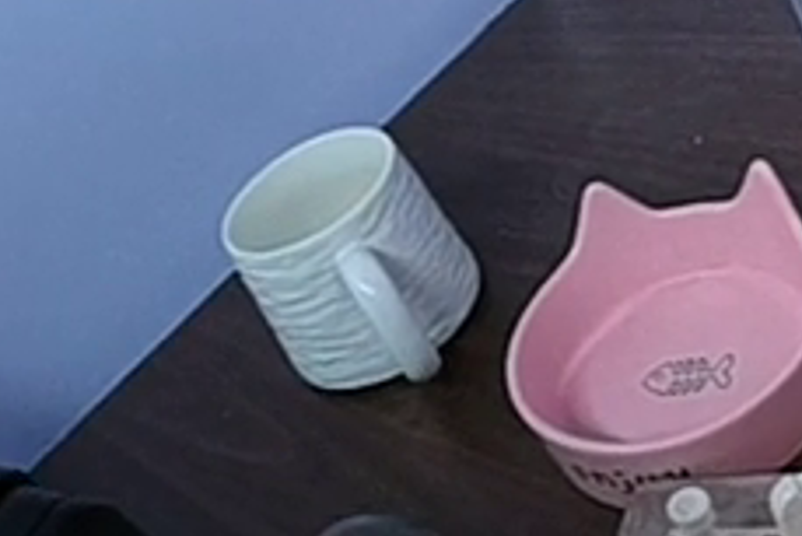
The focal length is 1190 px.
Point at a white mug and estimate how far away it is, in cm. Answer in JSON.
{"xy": [341, 243], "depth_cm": 50.7}
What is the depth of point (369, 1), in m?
0.813
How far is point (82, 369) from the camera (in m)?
0.717
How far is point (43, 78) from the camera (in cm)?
68.1
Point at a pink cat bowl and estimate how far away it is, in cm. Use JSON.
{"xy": [677, 352], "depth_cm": 45.5}
